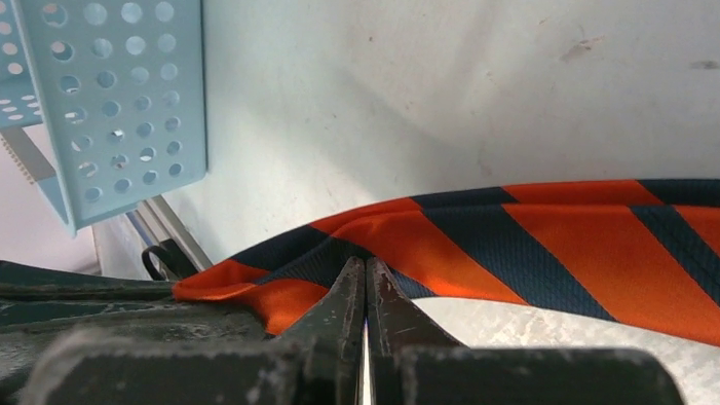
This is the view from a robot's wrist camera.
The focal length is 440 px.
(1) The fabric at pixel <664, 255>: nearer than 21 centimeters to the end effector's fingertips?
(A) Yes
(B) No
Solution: (A) Yes
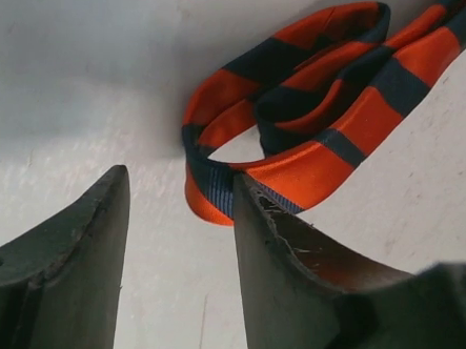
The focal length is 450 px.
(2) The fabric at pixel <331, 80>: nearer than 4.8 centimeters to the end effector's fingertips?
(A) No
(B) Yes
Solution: (A) No
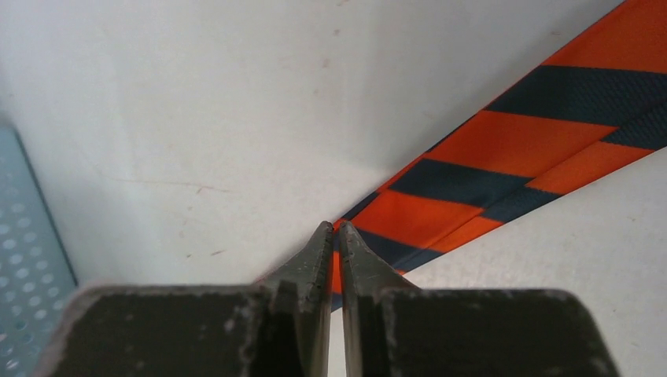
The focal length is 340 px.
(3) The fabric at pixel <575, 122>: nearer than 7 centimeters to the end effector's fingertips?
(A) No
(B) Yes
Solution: (A) No
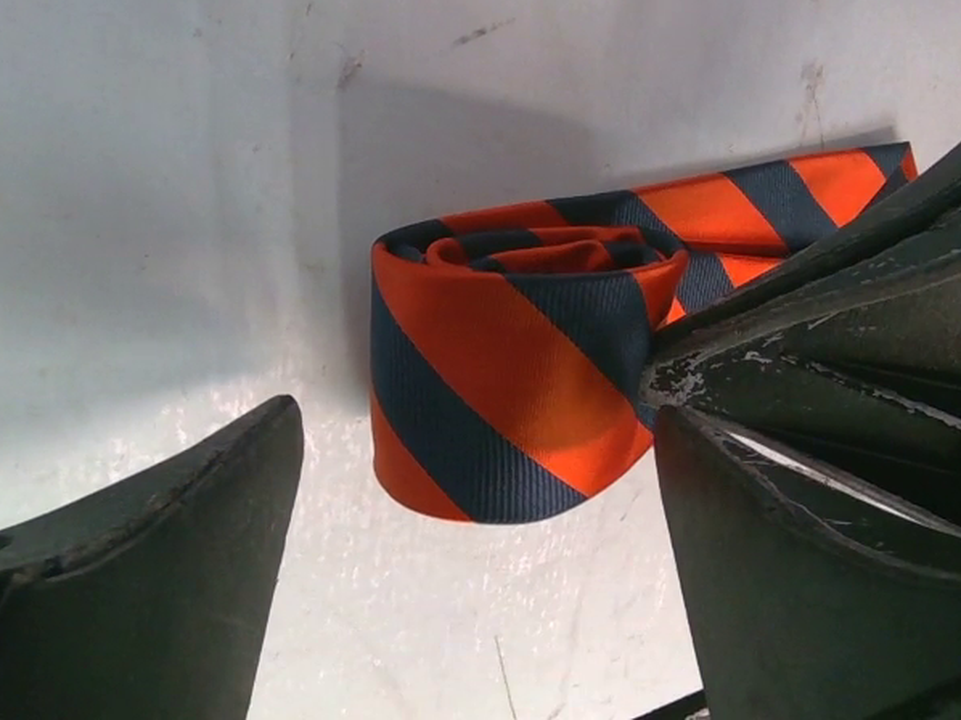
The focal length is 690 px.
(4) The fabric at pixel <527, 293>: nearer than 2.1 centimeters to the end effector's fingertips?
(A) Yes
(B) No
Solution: (B) No
